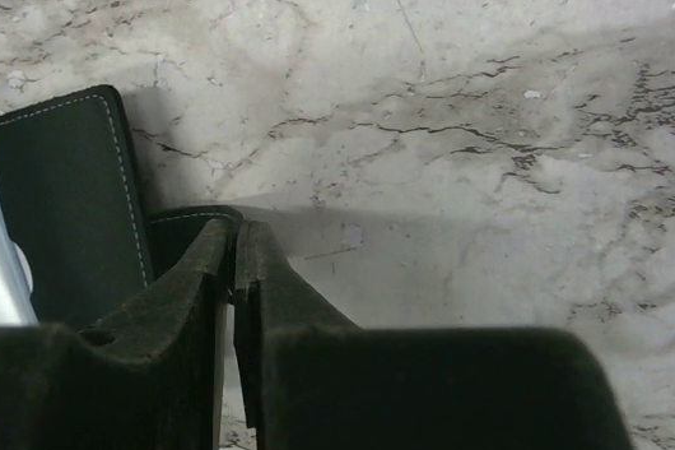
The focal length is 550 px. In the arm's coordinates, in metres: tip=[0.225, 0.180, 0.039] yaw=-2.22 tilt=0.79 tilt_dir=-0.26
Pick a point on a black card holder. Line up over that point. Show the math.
Black card holder: at (61, 153)
Spot straight below the gripper: (270, 209)
Gap right in the picture: about -0.062 m
Gap up in the picture: about 0.018 m
Picture right, in the arm's axes = (cos(yaw), sin(yaw)) = (cos(-2.22), sin(-2.22)) = (-0.605, -0.797)
Picture up, in the arm's axes = (-sin(yaw), cos(yaw)) = (0.797, -0.605)
Move = gap right * picture right + gap up * picture up = -0.062 * (-0.605, -0.797) + 0.018 * (0.797, -0.605) = (0.052, 0.039) m
New position = tip + move = (0.225, 0.180) + (0.052, 0.039) = (0.277, 0.219) m
Length of the move = sqrt(0.052^2 + 0.039^2) = 0.065 m
Lined up before moving (within 0.02 m)? 0.065 >= 0.02, so no
